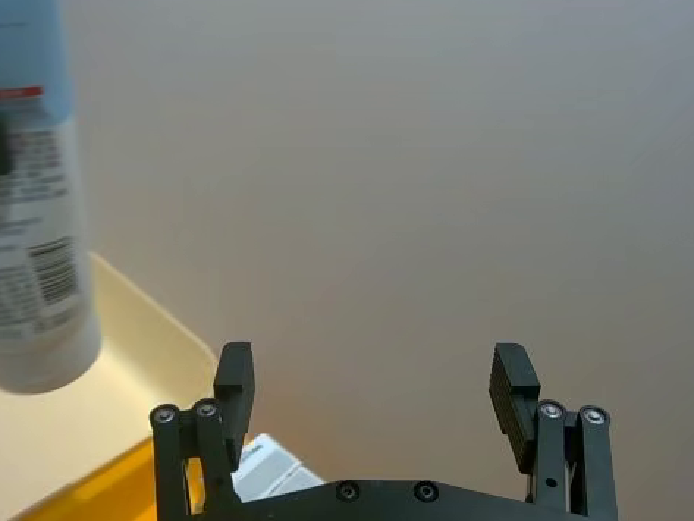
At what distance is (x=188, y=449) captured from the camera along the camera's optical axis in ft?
0.472

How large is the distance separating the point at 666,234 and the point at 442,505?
24.3 cm

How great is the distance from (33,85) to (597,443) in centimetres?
18.9

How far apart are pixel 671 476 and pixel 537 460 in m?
0.247

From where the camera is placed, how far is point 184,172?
470mm

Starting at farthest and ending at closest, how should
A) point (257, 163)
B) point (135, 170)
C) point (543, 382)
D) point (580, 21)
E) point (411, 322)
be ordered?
point (135, 170), point (257, 163), point (411, 322), point (543, 382), point (580, 21)

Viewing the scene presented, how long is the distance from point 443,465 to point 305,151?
0.239 meters

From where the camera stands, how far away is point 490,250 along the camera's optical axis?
35.2cm

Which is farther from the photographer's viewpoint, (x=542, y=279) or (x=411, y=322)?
(x=411, y=322)

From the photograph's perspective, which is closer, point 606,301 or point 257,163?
point 606,301

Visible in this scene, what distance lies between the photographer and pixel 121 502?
390 millimetres

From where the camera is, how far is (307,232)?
1.378 ft

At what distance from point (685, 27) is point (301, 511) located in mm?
285

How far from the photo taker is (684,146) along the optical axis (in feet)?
0.943

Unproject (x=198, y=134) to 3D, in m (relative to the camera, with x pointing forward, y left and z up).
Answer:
(0.453, 0.118, 0.100)

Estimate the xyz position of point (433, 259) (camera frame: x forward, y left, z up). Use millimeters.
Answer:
(373, -56, 1)

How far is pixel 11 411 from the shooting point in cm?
46.3

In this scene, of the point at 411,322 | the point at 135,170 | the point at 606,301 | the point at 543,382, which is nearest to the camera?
the point at 606,301

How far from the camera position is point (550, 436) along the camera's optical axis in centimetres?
14.2

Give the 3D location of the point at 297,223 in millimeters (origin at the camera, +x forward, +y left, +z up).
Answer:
(423, 37, 27)

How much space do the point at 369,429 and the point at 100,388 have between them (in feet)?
0.826

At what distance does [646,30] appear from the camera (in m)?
0.284

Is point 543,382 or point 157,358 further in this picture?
point 157,358
